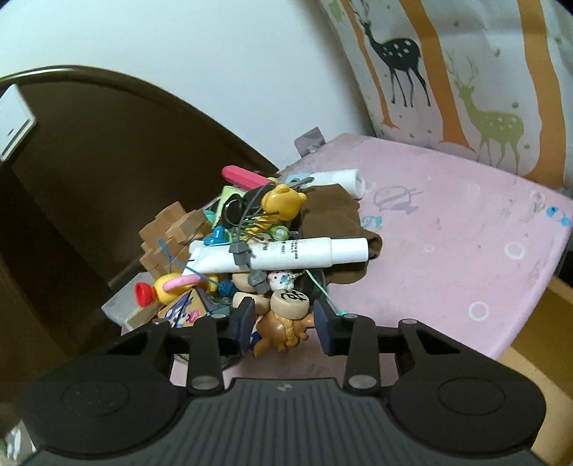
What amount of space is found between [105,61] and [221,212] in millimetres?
300

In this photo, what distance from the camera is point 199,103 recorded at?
0.350 metres

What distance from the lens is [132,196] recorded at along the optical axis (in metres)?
0.339

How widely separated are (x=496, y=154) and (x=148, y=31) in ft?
1.539

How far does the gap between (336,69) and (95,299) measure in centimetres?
54.3

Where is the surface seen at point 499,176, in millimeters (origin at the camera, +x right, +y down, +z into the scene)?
(218, -59, 207)

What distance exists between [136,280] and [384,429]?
1.237 ft

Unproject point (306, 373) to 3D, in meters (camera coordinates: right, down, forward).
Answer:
(0.014, 0.094, 0.163)

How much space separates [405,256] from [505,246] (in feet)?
0.282

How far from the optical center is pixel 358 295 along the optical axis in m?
0.195

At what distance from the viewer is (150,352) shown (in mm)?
68

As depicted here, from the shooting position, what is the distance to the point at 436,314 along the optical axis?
15.2cm

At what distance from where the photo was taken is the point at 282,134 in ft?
1.407

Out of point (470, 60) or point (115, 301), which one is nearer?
point (470, 60)

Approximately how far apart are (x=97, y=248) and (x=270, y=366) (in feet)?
1.086

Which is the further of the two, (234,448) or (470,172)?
(470,172)

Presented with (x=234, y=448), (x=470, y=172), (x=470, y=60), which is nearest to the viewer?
(x=234, y=448)

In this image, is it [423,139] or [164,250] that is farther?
[423,139]

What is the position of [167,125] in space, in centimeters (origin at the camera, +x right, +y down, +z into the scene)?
(-16.2, -14.7, 32.1)

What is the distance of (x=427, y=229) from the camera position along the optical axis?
209mm

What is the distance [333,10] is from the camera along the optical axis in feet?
0.957

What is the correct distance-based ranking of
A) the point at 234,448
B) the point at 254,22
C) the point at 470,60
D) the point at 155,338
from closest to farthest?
the point at 234,448
the point at 155,338
the point at 470,60
the point at 254,22

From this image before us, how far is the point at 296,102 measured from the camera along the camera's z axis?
0.415 meters
